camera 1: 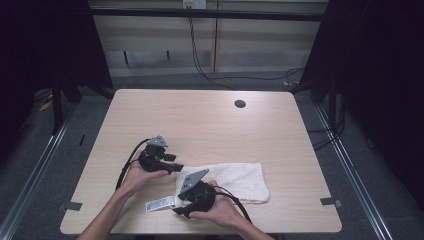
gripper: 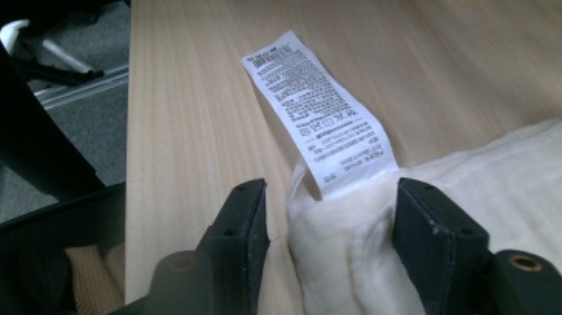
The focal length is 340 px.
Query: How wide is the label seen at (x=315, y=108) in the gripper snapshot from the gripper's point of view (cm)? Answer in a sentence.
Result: To grasp the label seen at (x=315, y=108) in the gripper snapshot, the gripper must open about 3.1 cm.
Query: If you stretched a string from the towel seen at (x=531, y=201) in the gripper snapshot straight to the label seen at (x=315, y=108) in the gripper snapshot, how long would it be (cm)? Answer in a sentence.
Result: The towel seen at (x=531, y=201) in the gripper snapshot and the label seen at (x=315, y=108) in the gripper snapshot sit about 8.6 cm from each other.
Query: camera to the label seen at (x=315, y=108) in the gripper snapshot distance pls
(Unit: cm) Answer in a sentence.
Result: Relative to the camera, the label seen at (x=315, y=108) in the gripper snapshot sits at a depth of 14.1 cm.
